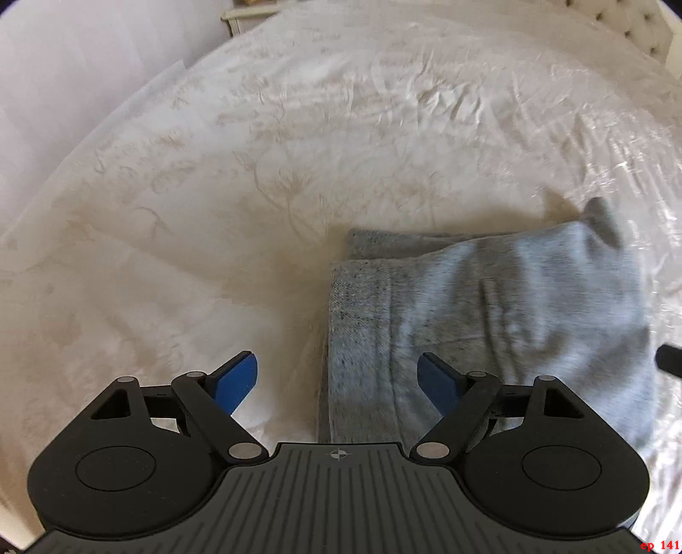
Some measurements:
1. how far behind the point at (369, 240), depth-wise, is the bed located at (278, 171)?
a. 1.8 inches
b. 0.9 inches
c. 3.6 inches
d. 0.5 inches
a
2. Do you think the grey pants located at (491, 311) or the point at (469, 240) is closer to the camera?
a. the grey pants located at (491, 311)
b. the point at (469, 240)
a
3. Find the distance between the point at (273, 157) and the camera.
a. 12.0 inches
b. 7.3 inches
a
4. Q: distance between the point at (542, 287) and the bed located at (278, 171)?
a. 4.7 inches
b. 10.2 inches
b
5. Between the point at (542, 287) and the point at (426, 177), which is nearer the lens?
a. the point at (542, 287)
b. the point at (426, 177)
a
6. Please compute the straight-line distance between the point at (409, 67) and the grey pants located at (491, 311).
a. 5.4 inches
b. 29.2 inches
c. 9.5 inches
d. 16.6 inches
d
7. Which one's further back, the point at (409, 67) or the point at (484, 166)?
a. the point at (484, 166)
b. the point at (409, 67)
b
